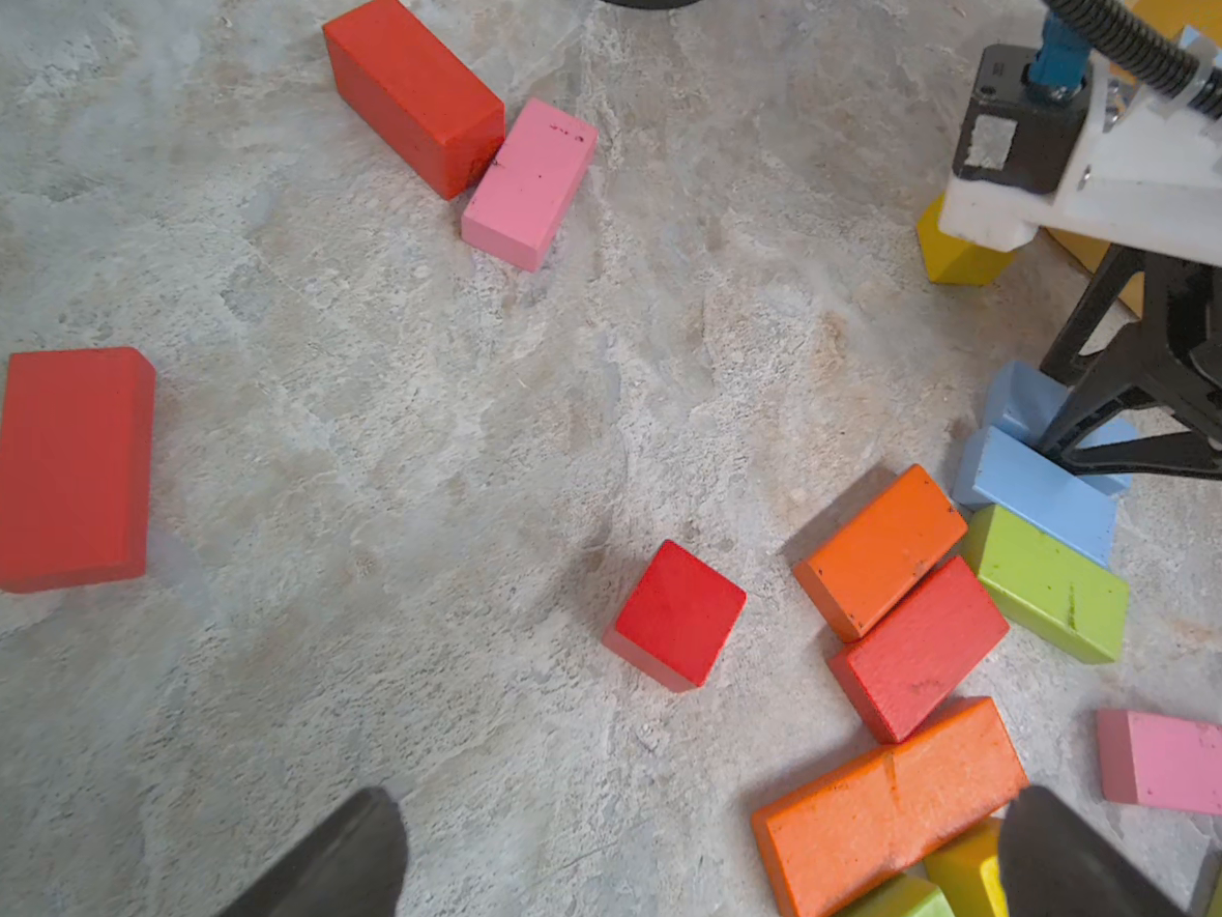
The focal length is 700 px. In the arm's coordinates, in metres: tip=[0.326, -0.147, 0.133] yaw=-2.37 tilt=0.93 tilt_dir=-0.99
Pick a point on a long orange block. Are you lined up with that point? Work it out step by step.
Long orange block: pixel (893, 814)
Where the gripper would land, going straight down: (606, 781)
Error right in the picture ≈ 0.082 m
Error up in the picture ≈ -0.009 m
Picture right, in the arm's axes = (cos(yaw), sin(yaw)) = (cos(-2.37), sin(-2.37)) = (-0.717, -0.697)
Picture up, in the arm's axes = (-sin(yaw), cos(yaw)) = (0.697, -0.717)
Move = error right × picture right + error up × picture up = 0.082 × (-0.717, -0.697) + (-0.009) × (0.697, -0.717) = (-0.065, -0.051) m
Goal = tip + move = (0.326, -0.147) + (-0.065, -0.051) = (0.261, -0.198) m
Length of the move = √((-0.065)² + (-0.051)²) = 0.083 m
Lined up (within 0.02 m)? 0.083 ≥ 0.02, so no
